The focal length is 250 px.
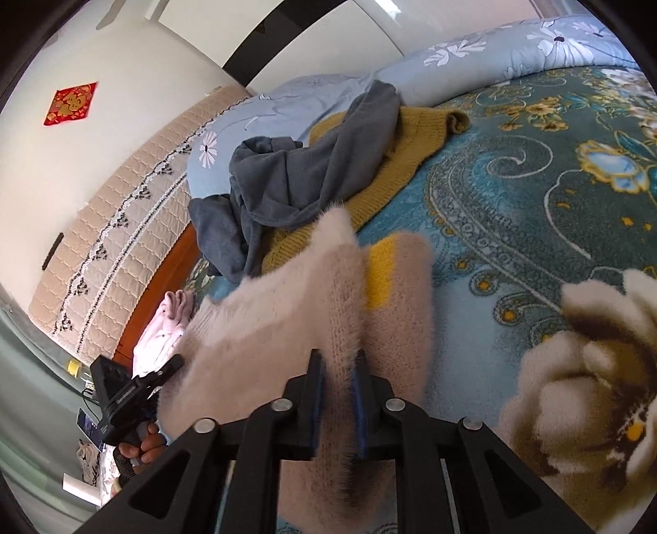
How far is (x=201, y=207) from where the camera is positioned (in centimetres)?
33.4

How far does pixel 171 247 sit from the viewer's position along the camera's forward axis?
0.906 meters

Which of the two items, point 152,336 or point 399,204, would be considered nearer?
point 399,204

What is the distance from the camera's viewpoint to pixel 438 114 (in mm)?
249

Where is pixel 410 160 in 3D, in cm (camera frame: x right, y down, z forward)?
(9.7, -16.1, 27.6)

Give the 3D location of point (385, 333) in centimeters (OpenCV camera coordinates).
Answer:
(2.6, 2.1, 12.1)

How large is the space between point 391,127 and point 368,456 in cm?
39.0

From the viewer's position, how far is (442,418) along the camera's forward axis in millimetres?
114

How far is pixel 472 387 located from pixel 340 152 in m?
0.311

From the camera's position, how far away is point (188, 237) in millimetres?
966

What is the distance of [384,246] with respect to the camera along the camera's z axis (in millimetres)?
149

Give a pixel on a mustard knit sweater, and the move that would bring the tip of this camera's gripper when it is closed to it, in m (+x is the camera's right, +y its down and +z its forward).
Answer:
[411,140], offset (0.111, -0.251, 0.175)

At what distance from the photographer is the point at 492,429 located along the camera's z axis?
0.301ft

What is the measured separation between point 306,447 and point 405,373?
0.219 feet

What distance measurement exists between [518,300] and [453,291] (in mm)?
46

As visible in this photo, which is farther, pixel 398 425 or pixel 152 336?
pixel 152 336

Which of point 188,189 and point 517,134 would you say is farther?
point 188,189

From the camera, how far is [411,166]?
0.270m
